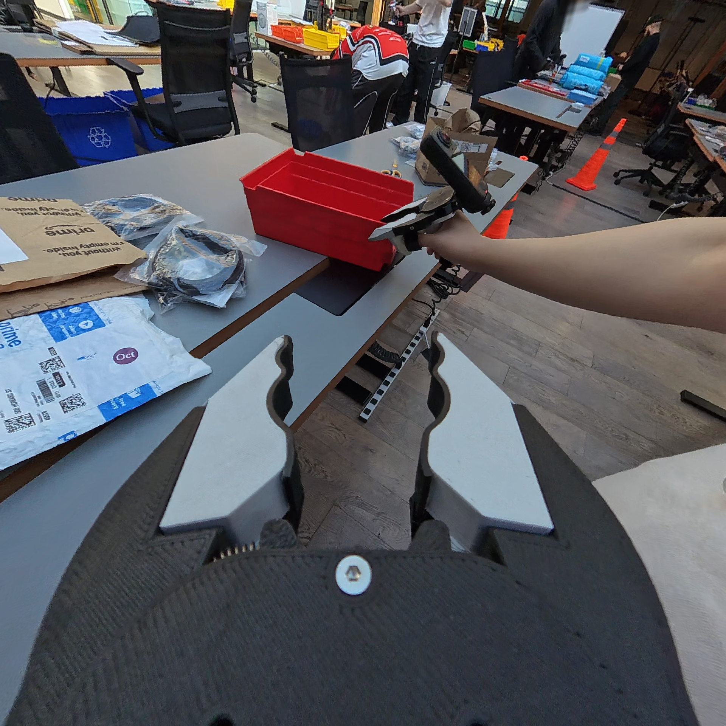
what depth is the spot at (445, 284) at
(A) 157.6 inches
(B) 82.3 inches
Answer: (B)
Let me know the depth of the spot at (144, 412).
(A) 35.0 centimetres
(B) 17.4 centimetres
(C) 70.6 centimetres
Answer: (A)
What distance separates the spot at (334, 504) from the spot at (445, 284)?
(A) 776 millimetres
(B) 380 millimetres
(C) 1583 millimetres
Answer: (C)
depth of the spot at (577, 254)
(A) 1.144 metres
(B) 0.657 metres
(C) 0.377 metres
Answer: (C)
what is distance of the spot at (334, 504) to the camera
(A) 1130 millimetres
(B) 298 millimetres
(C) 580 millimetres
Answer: (A)
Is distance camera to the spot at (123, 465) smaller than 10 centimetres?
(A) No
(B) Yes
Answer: (A)
